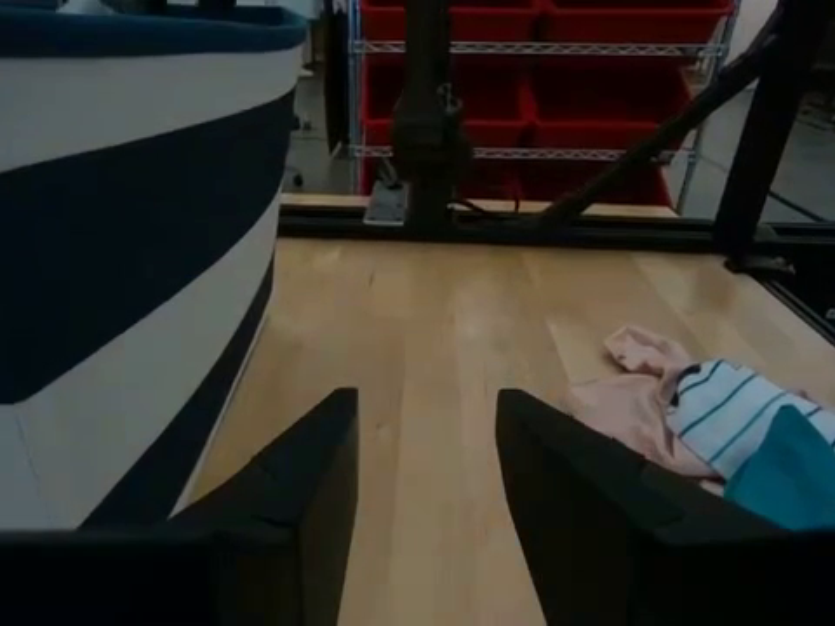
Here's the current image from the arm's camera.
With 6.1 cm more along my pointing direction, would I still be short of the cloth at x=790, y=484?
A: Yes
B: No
A
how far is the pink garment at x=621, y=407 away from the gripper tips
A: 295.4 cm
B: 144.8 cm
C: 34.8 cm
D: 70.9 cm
C
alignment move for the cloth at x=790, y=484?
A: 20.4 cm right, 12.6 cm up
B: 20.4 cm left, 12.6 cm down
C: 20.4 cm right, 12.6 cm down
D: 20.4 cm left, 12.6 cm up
C
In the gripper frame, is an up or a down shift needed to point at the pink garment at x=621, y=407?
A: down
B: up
A
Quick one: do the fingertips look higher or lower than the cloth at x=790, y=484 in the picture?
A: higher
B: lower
A
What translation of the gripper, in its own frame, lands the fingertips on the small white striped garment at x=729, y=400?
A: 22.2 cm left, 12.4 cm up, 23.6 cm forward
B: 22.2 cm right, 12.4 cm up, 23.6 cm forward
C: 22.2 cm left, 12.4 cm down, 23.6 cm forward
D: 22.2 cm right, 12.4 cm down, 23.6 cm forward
D
